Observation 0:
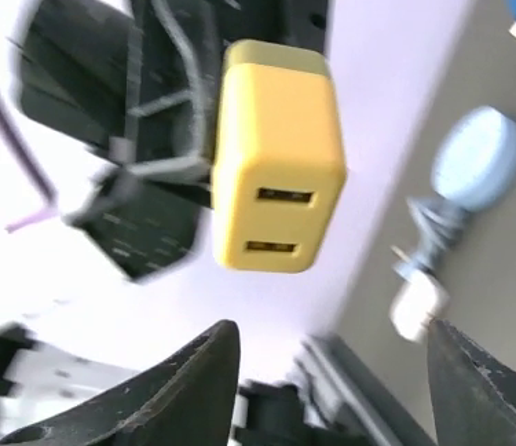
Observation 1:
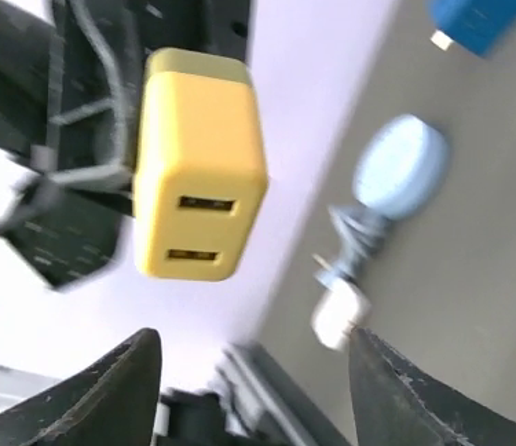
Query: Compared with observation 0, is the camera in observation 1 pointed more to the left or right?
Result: right
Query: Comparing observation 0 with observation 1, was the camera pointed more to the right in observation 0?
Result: no
